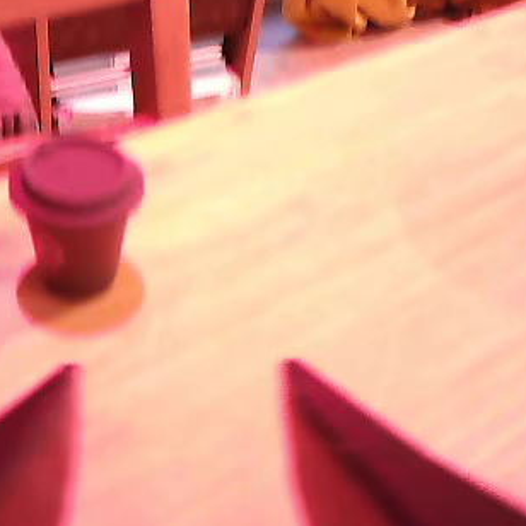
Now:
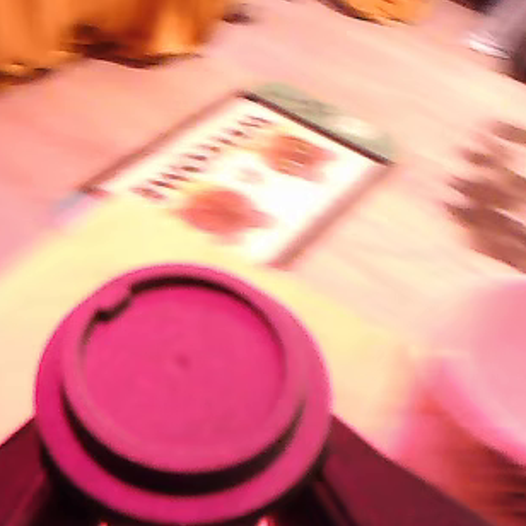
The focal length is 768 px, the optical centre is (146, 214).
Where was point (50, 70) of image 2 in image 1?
[393, 28]
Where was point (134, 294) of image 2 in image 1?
moved
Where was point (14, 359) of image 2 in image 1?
[411, 105]
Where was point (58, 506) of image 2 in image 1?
on the gripper
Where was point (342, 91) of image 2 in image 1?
out of view
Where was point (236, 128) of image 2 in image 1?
out of view
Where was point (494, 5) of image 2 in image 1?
out of view
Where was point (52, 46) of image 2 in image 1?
[401, 1]
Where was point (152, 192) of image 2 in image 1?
hidden
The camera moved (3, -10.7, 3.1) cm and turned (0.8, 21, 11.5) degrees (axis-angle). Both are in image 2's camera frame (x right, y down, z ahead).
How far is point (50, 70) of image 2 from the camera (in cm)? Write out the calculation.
Same point in image 1: (393, 28)
Lens distortion: small
Without the rotation = (393, 28) rotated by (-0.8, -21, -11.5) degrees = (66, 30)
Parallax in y = 30 − 70 = -40 px
Pixels from centre = 30 − 214 = -184 px
Depth = (focal length × move down − pixels from centre × move ahead) ÷ parallax = (768 × (-10.7) − (-184) × 3.1) ÷ (-40) = (-8217.6 − (-570.4)) ÷ (-40) = -7647.2 ÷ (-40) = 191.2 cm
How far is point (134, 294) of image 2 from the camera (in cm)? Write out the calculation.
Same point in image 1: it moved, so can't triangulate
Estimated depth ≈ 10.2 cm
